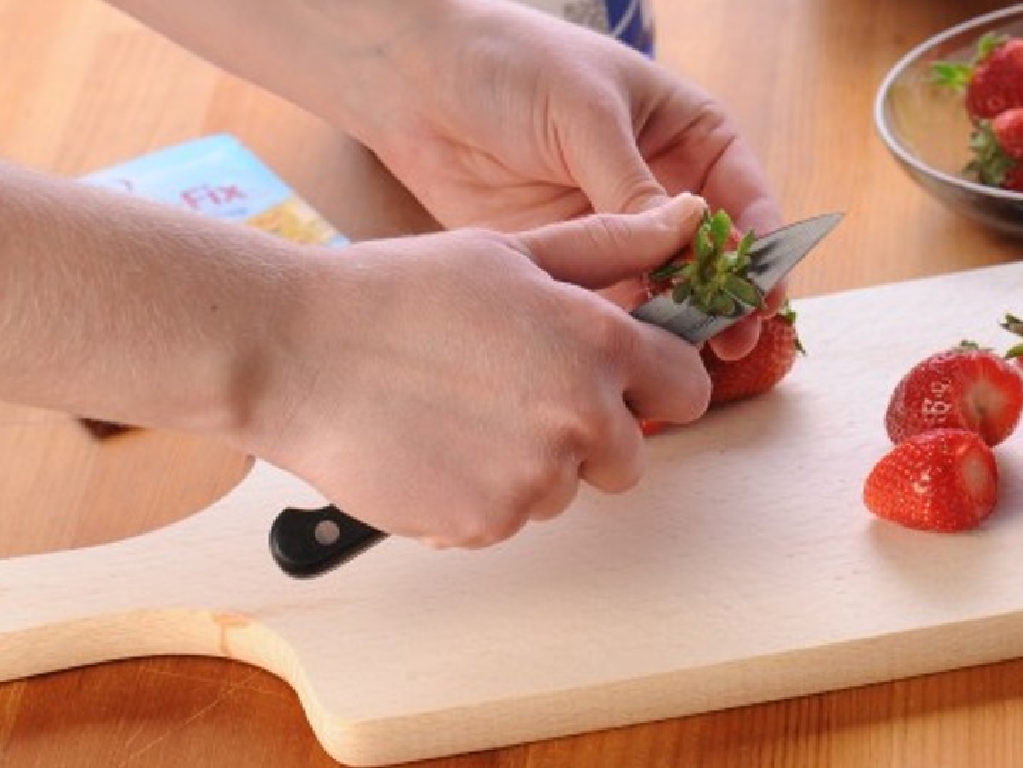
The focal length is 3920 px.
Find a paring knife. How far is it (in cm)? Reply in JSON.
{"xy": [686, 320], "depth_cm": 116.0}
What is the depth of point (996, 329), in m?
1.240
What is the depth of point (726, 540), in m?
1.158
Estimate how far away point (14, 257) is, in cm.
107.5
